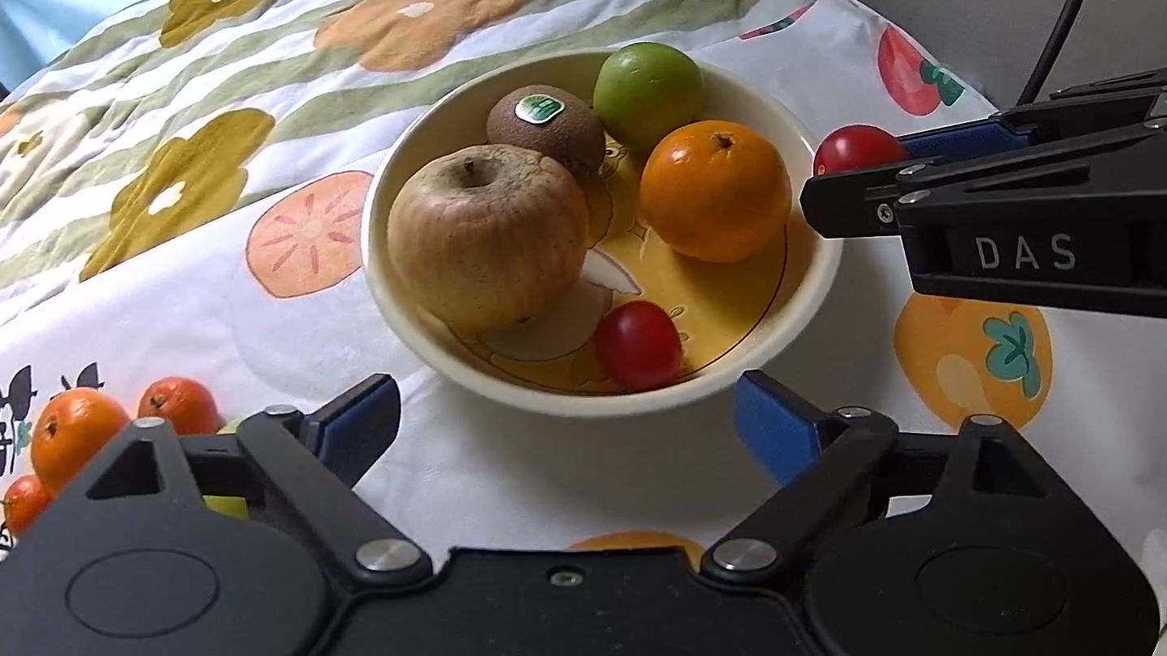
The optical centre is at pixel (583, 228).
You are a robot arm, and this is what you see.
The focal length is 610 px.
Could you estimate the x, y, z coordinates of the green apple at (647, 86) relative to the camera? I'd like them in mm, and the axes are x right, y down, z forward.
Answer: (36, -72, 265)
